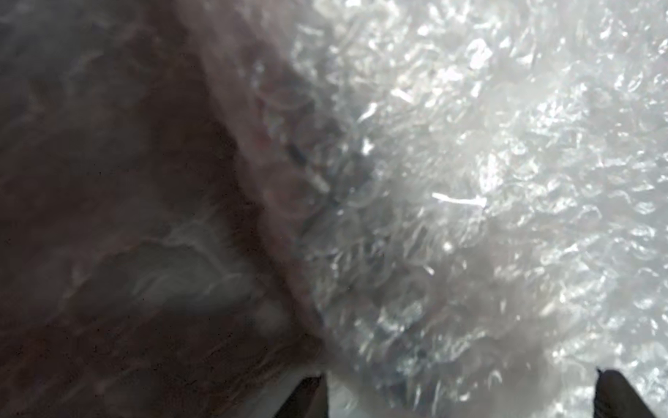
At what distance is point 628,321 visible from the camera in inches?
4.07

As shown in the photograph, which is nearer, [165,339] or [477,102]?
[477,102]

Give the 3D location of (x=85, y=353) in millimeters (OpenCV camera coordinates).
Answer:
(-42, 23, 107)

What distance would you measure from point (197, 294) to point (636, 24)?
0.110m

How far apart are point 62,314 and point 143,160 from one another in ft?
0.090

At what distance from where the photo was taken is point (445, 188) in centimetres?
9.3

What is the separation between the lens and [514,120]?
91mm

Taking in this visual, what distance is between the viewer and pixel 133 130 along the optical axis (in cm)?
10.2

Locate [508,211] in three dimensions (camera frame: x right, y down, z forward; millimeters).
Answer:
(35, 1, 97)

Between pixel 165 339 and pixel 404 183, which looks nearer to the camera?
pixel 404 183

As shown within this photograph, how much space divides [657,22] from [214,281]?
11.4 cm

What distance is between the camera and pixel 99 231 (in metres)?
0.104

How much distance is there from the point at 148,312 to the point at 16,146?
3.5 cm

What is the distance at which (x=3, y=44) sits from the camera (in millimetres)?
93

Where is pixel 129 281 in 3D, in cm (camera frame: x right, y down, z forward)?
(-3.5, 1.1, 10.7)

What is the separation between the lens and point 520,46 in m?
0.084

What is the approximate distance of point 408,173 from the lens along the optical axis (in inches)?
3.54

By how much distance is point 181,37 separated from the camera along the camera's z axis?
0.100 metres

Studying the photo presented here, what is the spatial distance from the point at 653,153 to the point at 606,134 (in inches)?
0.66

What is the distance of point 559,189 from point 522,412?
4.5cm
